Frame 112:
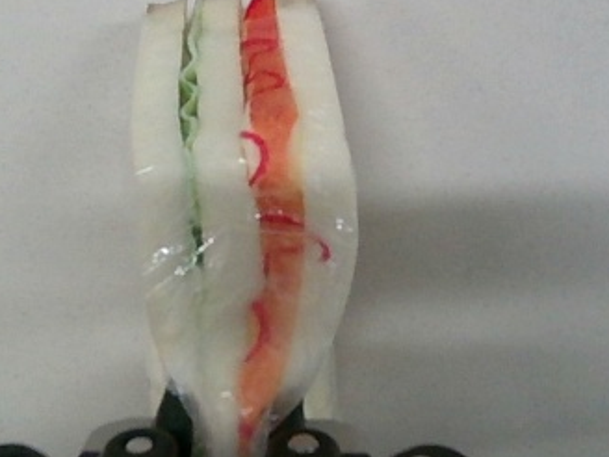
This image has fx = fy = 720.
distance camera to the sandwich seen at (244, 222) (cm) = 14.3
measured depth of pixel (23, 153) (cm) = 22.1
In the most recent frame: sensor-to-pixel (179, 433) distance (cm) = 13.0
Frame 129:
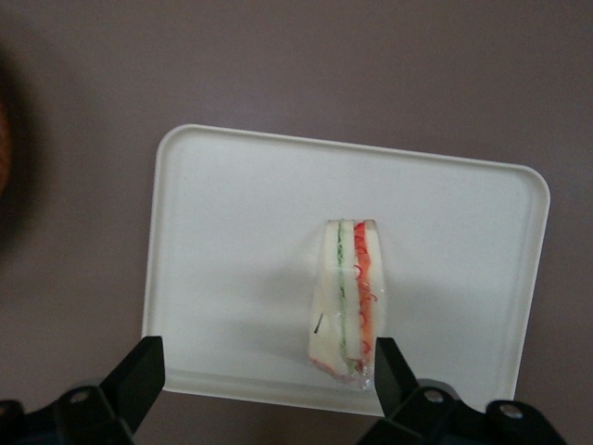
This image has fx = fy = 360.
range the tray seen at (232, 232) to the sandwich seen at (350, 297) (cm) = 13.1
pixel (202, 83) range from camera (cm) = 34.5
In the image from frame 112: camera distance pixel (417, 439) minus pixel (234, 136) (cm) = 9.6
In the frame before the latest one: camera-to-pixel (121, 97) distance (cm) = 21.9
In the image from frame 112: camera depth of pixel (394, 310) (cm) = 23.7
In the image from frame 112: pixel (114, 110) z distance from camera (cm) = 21.9
